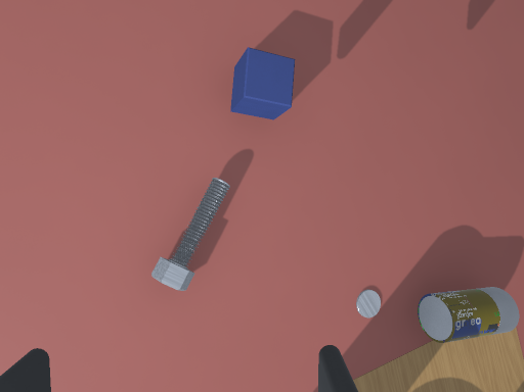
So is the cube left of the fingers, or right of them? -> right
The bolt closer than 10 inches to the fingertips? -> yes
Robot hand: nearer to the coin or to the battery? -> the coin
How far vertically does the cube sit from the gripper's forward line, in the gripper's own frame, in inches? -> up: 4.0 inches
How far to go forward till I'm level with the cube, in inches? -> 4.7 inches
